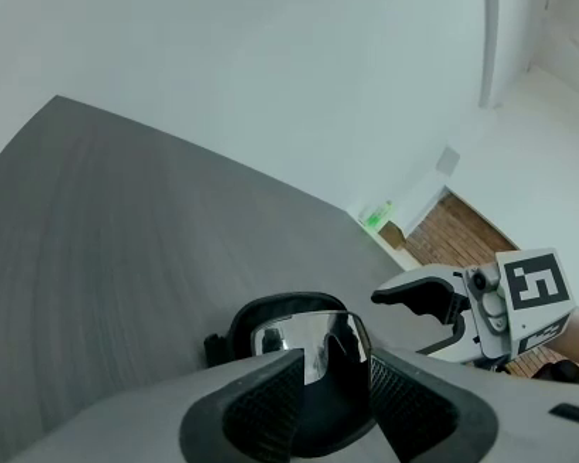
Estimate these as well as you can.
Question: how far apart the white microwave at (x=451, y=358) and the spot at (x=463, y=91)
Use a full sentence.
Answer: I can't find the white microwave in this picture.

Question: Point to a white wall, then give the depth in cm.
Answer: (x=238, y=58), 43.4 centimeters

